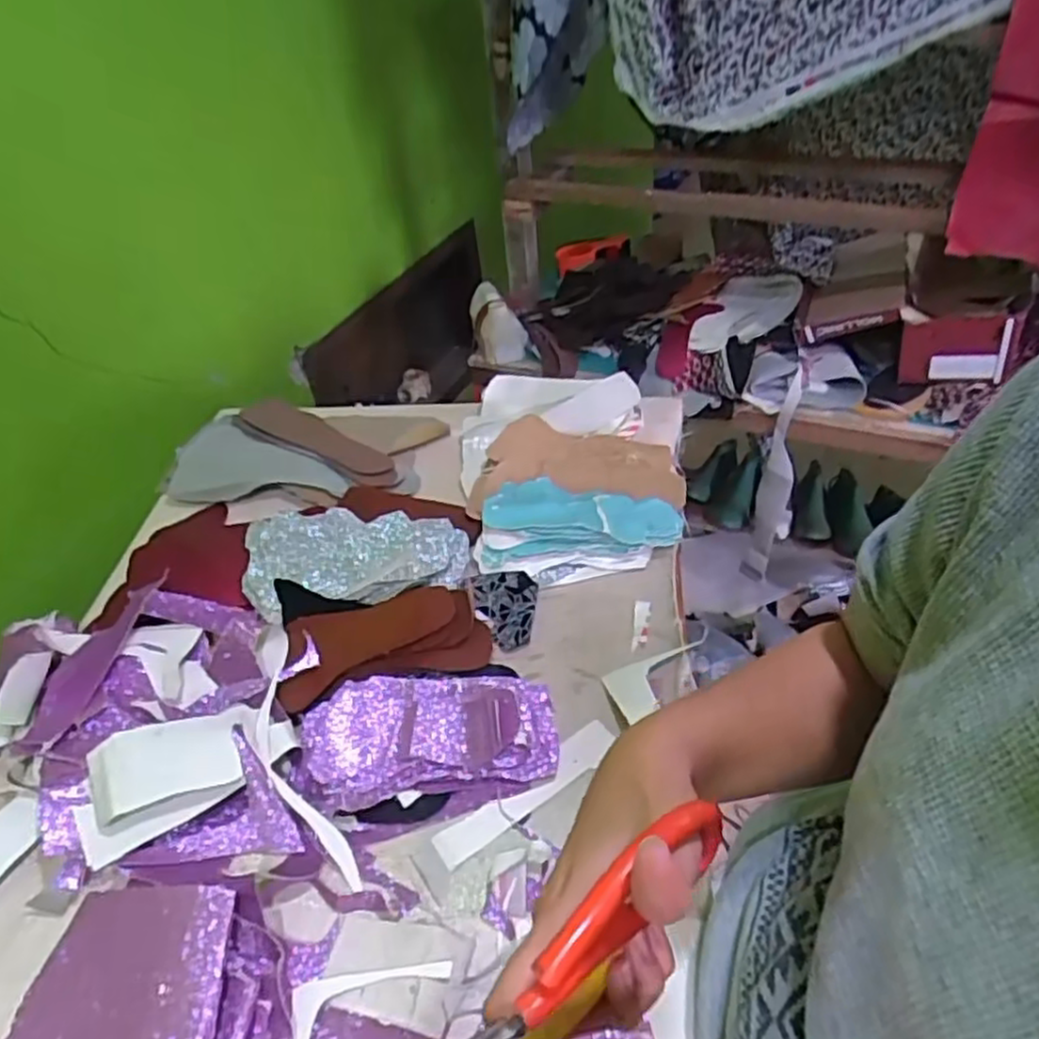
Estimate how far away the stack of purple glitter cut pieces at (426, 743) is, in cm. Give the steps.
Endpoints: (300, 755), (554, 714)
Real size ≈ 20.7 cm
Apparent size = √((554 - 300)² + (755 - 714)²) = 257 px
Focal length ≈ 750 px
Depth = focal length × real size / apparent size = 750 × 20.7 / 257 = 60.4 cm
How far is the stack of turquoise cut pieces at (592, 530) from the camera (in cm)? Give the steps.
Endpoints: (481, 535), (682, 513)
Real size ≈ 21.0 cm
Apparent size = √((682 - 481)² + (535 - 513)²) = 202 px
Depth = focal length × real size / apparent size = 750 × 21.0 / 202 = 78.0 cm
